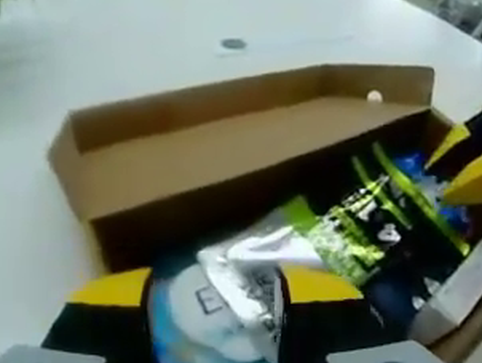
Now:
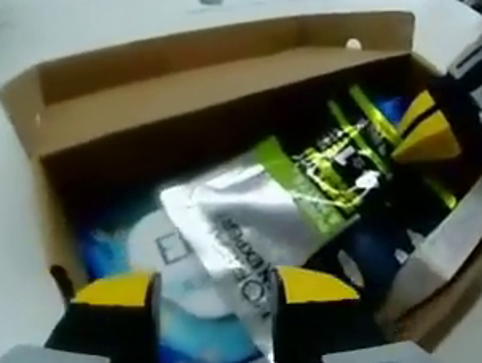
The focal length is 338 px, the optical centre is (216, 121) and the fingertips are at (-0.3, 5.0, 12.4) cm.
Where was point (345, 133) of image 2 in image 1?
[368, 190]
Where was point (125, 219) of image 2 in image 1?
[165, 272]
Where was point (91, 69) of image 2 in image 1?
[125, 119]
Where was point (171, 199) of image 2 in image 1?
[208, 256]
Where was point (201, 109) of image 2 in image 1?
[240, 176]
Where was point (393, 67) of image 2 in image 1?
[412, 123]
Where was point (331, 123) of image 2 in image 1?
[354, 181]
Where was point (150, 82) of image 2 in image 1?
[183, 132]
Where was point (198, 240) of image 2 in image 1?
[234, 294]
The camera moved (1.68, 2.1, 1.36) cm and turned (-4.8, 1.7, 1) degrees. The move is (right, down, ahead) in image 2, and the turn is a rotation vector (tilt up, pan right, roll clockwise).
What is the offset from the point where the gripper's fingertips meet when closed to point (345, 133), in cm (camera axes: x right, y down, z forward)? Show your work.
In image 1: (368, 190)
Lens distortion: too large to triangulate
Depth ≈ 21.6 cm
Right of the camera ≈ 8.7 cm
Down from the camera ≈ 0.8 cm
From the fingertips = (right, down, depth) − fingertips = (8.7, 0.8, 21.6) − (-0.3, 5.0, 12.4) = (9.0, -4.2, 9.2) cm
Between the fingers? no
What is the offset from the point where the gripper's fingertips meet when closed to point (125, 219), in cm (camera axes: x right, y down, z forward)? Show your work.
In image 1: (165, 272)
Lens distortion: large, but it mostly cancels out here
Corrected for the turn = (165, 272) rotated by (4.8, -1.7, -1) degrees = (159, 241)
Shift in x = 159 − 125 = 34 px
Pixels from centre = 159 − 216 = -57 px
Depth = (focal length × move right − pixels from centre × move ahead) / shift = (338 × 1.68 − (-57) × 1.36) / 34 = (567.84 − (-77.52)) / 34 = 645.36 / 34 = 19.0 cm
Right of the camera ≈ -5.5 cm
Down from the camera ≈ 5.8 cm
From the fingertips = (right, down, depth) − fingertips = (-5.5, 5.8, 19.0) − (-0.3, 5.0, 12.4) = (-5.2, 0.8, 6.6) cm
Between the fingers? no
